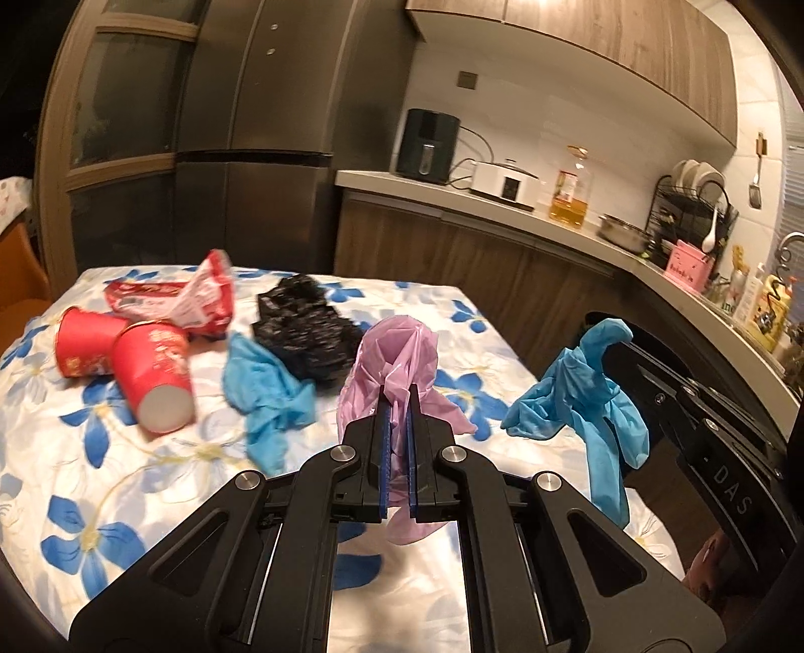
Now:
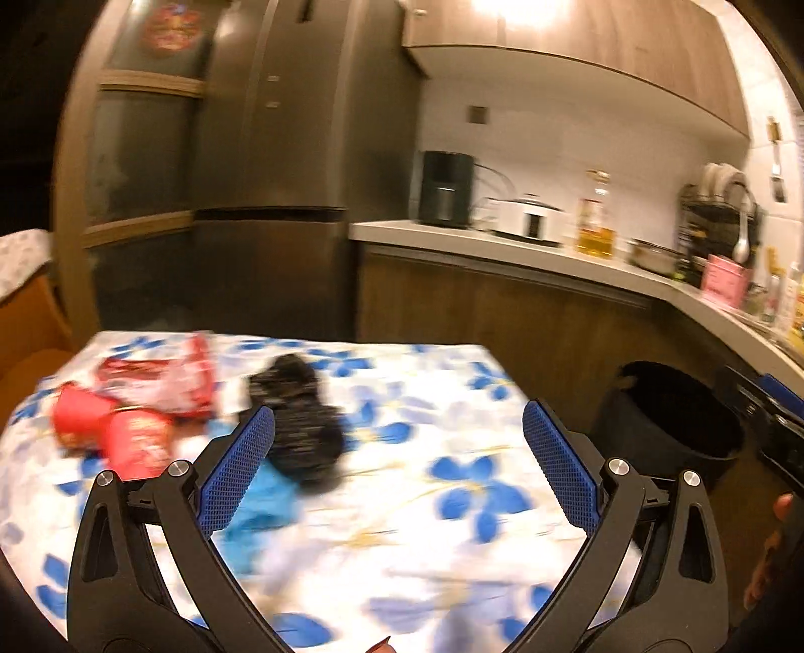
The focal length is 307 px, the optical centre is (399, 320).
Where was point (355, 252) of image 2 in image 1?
[338, 197]
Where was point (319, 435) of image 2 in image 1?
[341, 335]
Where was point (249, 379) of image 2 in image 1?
[258, 297]
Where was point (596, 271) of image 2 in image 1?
[566, 237]
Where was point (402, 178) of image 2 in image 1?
[386, 132]
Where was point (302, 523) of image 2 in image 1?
[324, 421]
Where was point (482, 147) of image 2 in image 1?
[468, 111]
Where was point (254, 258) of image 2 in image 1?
[237, 200]
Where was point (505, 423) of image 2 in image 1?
[485, 350]
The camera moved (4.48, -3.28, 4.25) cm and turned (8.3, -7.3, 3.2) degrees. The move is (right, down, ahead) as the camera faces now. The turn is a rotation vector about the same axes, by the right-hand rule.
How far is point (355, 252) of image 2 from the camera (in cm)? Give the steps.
Same point in image 1: (338, 197)
Lens distortion: too large to triangulate
Depth by eye ≈ 92.9 cm
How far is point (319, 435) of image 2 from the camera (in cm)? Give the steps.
Same point in image 1: (341, 335)
Lens distortion: too large to triangulate
Depth by eye ≈ 20.2 cm
